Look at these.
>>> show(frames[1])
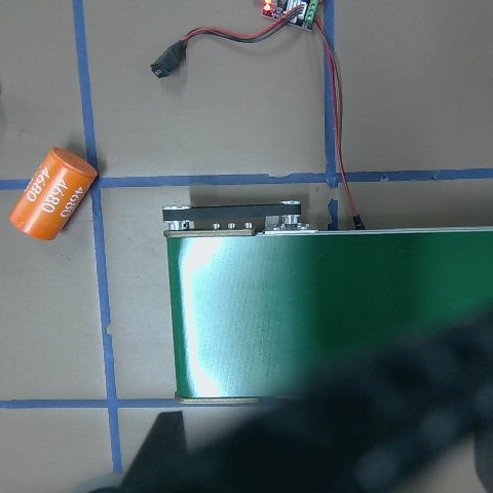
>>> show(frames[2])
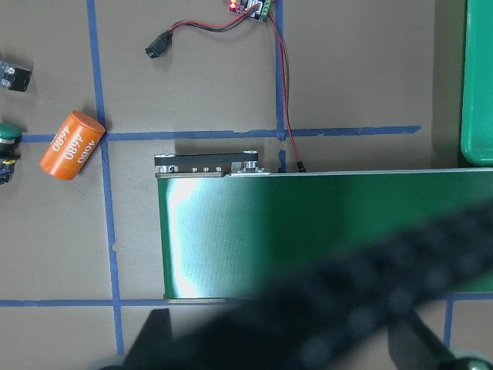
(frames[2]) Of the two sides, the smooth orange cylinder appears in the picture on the left.
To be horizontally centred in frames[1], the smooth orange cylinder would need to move right.
